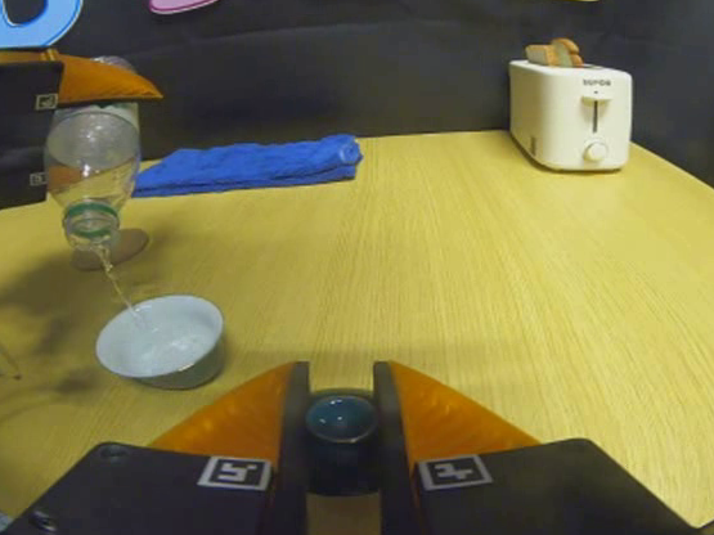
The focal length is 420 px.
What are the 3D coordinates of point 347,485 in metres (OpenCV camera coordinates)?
(-0.002, 0.074, 0.107)

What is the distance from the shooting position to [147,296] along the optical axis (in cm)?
35.4

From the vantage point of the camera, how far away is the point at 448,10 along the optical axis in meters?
0.52

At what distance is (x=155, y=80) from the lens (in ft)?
1.82

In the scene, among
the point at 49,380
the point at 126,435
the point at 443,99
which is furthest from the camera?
the point at 443,99

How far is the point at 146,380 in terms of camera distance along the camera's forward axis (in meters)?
0.23

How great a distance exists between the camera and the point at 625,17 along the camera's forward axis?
0.50m

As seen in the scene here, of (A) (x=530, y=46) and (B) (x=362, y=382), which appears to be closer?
(B) (x=362, y=382)

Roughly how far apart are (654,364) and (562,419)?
0.289ft

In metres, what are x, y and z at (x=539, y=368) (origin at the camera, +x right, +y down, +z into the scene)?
(0.120, 0.079, 0.247)

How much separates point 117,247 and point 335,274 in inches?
10.88

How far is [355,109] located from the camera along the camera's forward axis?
644mm

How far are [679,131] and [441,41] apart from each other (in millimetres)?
637

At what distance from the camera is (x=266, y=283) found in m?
0.36

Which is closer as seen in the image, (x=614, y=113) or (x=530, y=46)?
(x=614, y=113)

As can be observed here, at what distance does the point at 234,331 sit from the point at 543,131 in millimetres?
472

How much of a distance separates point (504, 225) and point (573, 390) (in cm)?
23.4

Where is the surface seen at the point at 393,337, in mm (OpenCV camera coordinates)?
(26, 58, 293)

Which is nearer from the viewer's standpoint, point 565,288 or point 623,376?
point 623,376

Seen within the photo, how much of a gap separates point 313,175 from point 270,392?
18.39 inches

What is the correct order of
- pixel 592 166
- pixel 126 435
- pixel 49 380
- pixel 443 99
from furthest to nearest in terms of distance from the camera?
pixel 443 99, pixel 592 166, pixel 49 380, pixel 126 435

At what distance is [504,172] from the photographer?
1.746 feet

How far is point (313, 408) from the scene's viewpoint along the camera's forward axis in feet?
0.39
